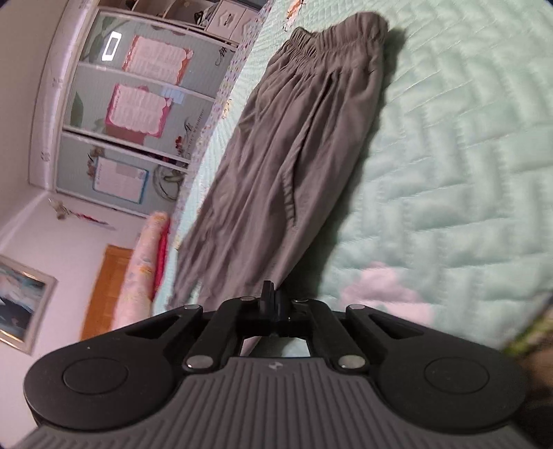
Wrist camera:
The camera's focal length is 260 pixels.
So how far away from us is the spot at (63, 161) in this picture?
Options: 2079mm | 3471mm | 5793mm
2079mm
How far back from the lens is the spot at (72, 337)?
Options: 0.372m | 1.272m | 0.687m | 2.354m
1.272m
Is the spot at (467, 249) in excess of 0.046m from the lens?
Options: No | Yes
Yes
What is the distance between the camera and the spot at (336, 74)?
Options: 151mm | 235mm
151mm
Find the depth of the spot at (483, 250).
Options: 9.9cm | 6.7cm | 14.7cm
6.7cm
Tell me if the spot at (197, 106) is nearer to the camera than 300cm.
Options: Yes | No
Yes
